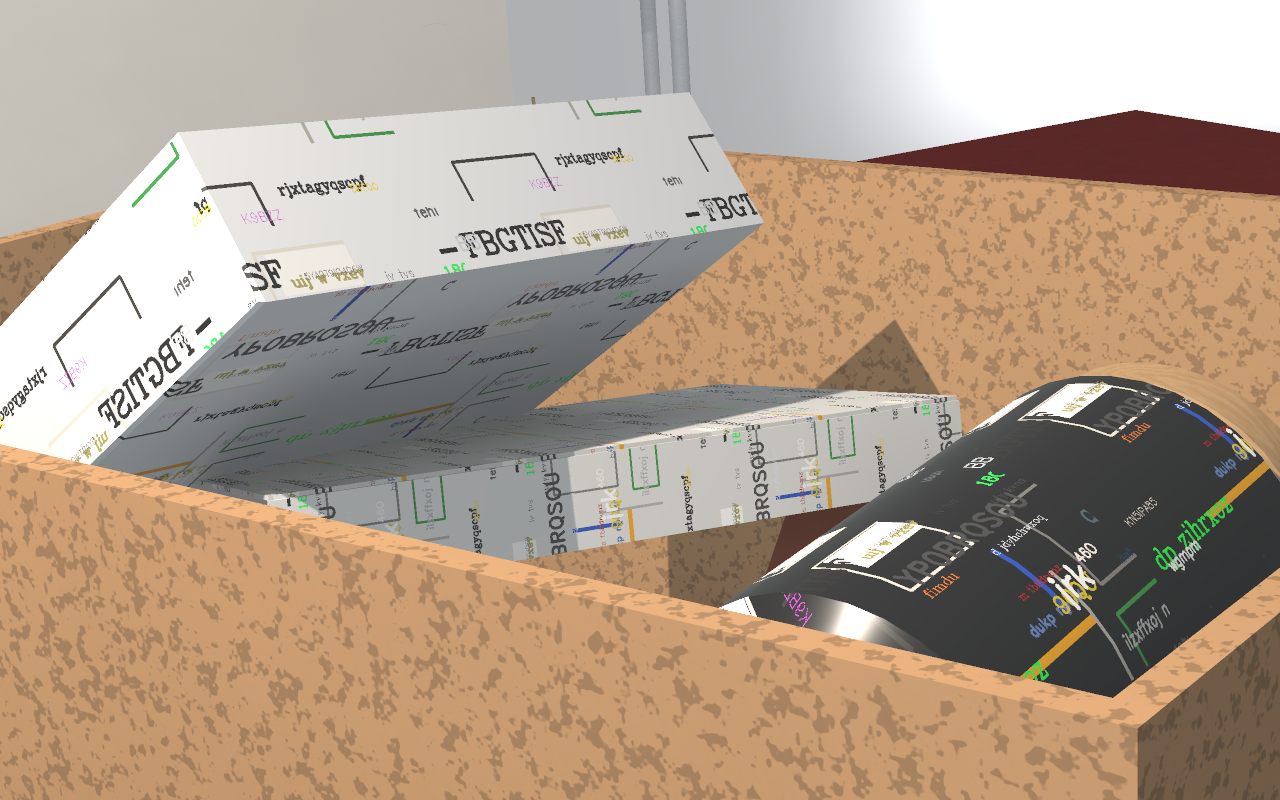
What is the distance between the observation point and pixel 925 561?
40.7 cm

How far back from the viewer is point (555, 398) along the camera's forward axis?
74.3 cm

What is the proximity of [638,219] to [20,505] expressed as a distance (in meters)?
0.167

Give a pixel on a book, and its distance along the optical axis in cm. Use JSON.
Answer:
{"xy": [617, 468], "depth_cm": 51.3}

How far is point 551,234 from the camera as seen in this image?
510mm

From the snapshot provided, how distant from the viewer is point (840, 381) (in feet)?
2.202

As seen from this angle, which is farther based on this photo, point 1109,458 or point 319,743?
point 1109,458

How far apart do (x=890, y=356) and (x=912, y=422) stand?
0.111 meters

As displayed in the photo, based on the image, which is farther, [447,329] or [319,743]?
[447,329]

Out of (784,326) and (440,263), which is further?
(784,326)

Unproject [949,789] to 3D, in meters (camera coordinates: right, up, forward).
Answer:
(0.042, -0.053, 0.312)

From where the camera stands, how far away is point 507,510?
0.501 meters

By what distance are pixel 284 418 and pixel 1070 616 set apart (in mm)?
193

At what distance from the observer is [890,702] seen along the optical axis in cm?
31.4

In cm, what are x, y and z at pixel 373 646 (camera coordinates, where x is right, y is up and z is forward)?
(-4.4, -4.0, 37.8)

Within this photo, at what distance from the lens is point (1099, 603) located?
1.352 feet

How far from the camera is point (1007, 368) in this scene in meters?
0.635
